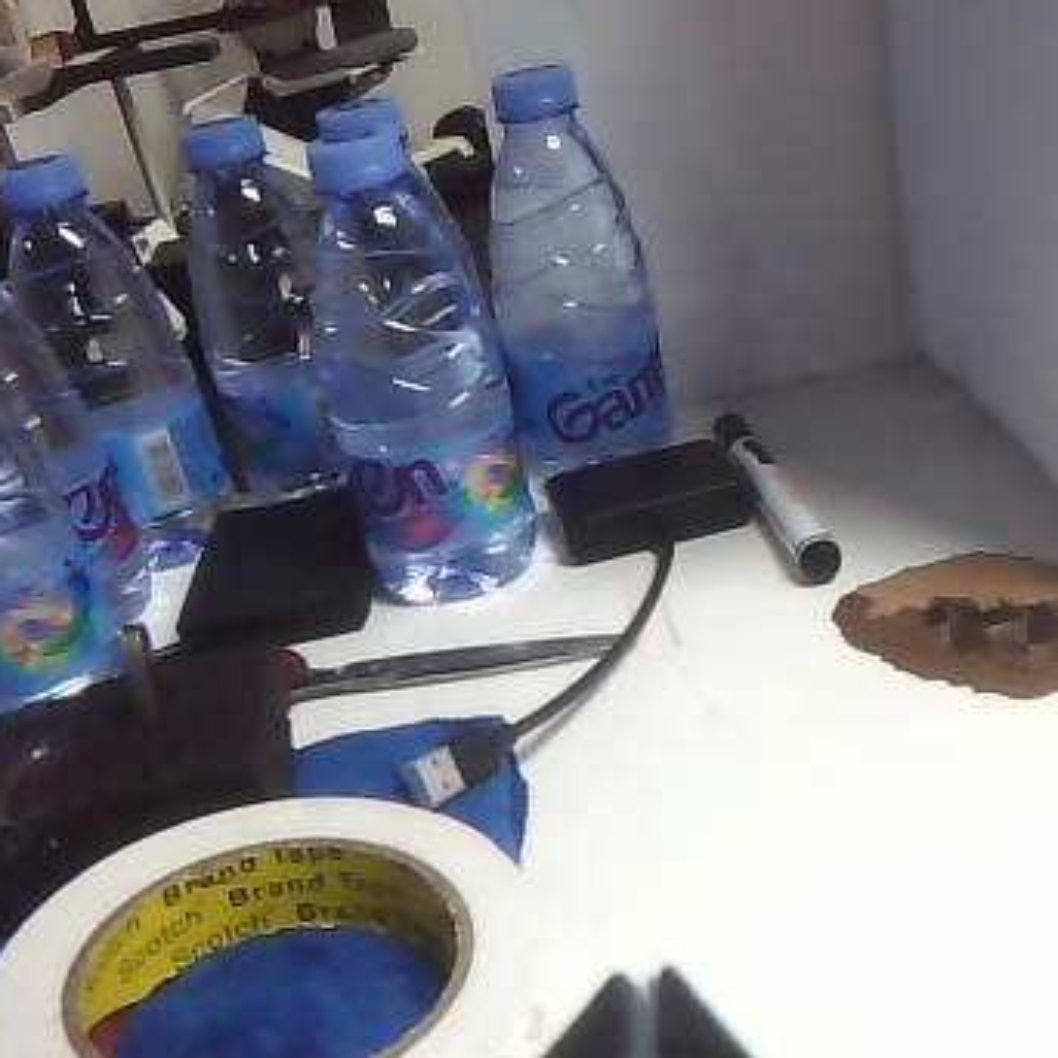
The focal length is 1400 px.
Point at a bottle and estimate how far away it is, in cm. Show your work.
Position in the image: (416, 388)
Edges: (363, 141), (458, 595)
Apparent span = sqrt((458 - 363)^2 + (595 - 141)^2) = 464 px
Actual span: about 16.3 cm
Depth = focal length * actual span / apparent span = 1400 * 16.3 / 464 = 49.2 cm
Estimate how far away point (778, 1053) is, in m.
0.320
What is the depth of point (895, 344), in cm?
67.4
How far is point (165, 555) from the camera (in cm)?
59.0
